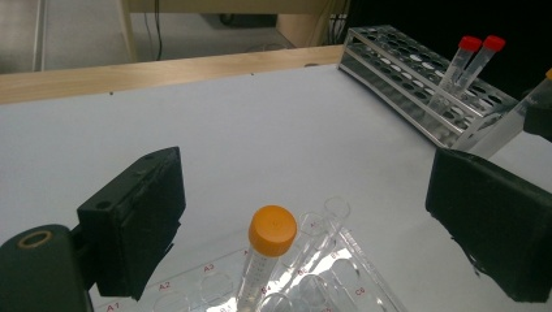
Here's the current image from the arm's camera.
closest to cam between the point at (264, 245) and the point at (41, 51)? the point at (264, 245)
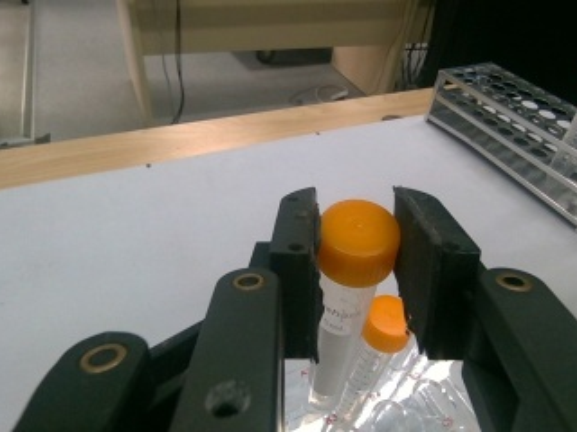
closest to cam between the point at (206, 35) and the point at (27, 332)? the point at (27, 332)
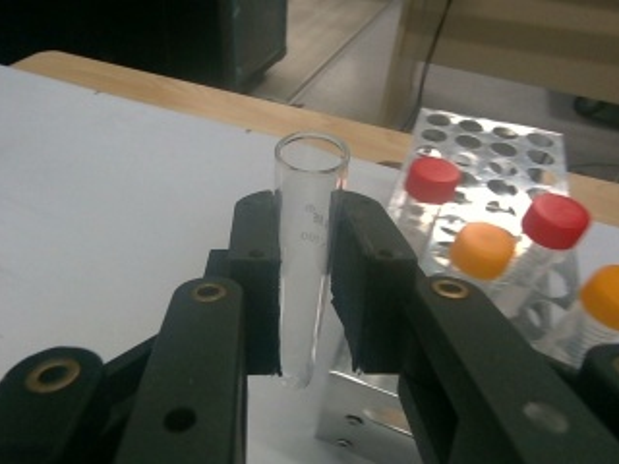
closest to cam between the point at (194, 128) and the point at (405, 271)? the point at (405, 271)
